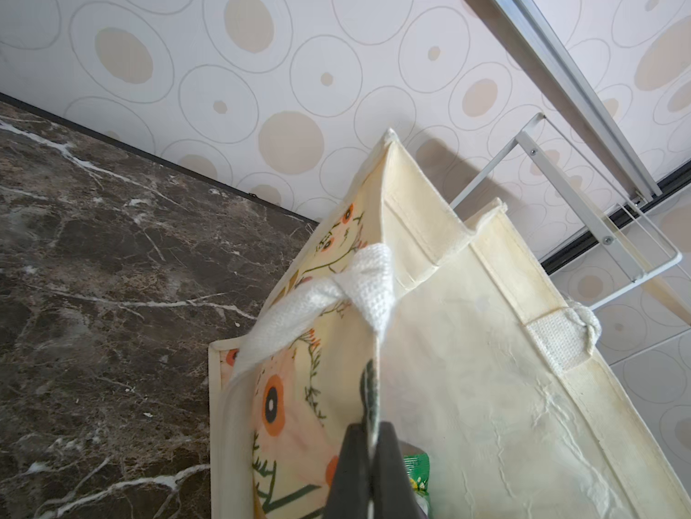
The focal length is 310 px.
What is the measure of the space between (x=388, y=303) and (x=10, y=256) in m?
0.379

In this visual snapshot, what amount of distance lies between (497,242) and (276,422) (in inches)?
6.86

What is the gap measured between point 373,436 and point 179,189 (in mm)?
466

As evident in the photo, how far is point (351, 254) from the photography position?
0.127m

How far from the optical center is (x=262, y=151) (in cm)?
51.7

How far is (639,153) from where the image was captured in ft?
1.992

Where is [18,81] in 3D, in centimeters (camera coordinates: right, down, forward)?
(-39.6, -20.2, 41.0)

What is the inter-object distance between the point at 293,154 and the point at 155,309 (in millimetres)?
305

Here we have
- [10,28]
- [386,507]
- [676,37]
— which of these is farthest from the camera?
[676,37]

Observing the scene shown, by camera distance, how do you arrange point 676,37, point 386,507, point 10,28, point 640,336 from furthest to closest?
point 640,336 → point 676,37 → point 10,28 → point 386,507

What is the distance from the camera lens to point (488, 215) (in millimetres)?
201

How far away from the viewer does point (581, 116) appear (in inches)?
19.44

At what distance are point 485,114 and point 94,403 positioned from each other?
0.617m

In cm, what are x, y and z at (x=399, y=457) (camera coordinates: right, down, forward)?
(1.4, 4.7, 7.7)

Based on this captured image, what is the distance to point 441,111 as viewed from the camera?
505 millimetres

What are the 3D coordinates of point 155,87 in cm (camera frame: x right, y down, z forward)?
(-25.0, -21.4, 43.4)

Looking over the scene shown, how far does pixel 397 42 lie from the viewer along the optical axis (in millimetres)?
427

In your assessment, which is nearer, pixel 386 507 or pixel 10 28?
pixel 386 507

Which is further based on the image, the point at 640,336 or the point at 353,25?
the point at 640,336

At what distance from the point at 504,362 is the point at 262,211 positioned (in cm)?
42.4

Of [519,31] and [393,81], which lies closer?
[519,31]

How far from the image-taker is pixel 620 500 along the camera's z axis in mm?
186

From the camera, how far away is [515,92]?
493mm
